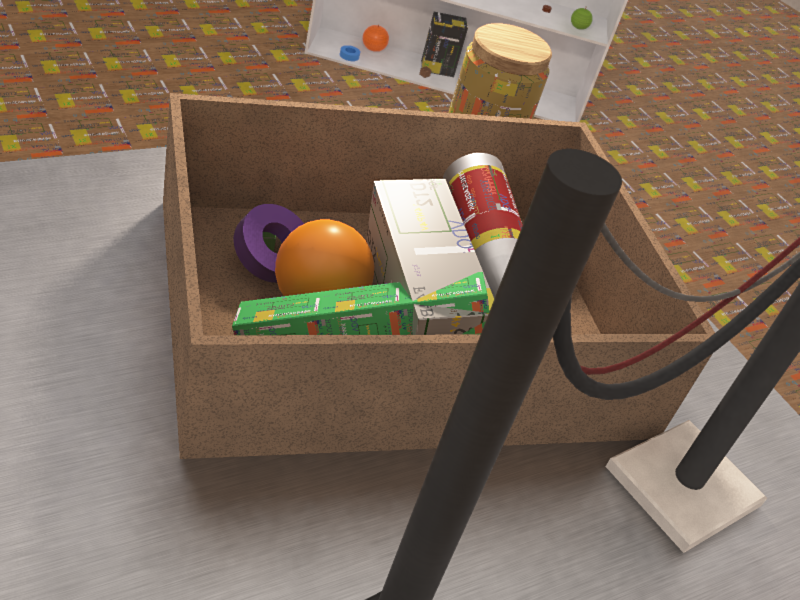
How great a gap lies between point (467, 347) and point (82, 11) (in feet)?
7.894

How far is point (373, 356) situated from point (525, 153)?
14.41 inches

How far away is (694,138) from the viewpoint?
2950 mm

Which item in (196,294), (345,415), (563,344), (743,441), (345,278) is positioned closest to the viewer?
(563,344)

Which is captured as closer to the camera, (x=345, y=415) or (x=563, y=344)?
(x=563, y=344)

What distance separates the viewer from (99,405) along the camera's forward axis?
0.711 m

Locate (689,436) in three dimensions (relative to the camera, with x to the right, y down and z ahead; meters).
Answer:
(0.244, 0.115, 0.801)

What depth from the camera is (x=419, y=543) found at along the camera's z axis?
20.21 inches

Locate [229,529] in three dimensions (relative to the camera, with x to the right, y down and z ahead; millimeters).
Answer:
(-118, 159, 658)

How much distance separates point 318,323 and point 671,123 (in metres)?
2.512

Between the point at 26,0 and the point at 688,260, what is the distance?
6.432ft

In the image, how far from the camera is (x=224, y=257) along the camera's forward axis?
2.813 ft

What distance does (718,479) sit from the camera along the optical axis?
0.772 metres

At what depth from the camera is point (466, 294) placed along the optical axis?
2.343ft

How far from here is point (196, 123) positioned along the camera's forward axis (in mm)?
838

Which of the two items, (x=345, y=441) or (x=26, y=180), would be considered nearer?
(x=345, y=441)

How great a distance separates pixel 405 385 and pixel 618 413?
0.639ft

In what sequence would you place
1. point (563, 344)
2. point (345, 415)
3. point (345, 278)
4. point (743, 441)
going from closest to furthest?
1. point (563, 344)
2. point (345, 415)
3. point (345, 278)
4. point (743, 441)

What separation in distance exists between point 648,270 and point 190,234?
15.21 inches

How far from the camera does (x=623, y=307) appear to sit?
0.854 metres

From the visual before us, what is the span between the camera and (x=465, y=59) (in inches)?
38.24

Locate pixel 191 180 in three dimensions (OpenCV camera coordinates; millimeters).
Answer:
(-192, -110, 878)
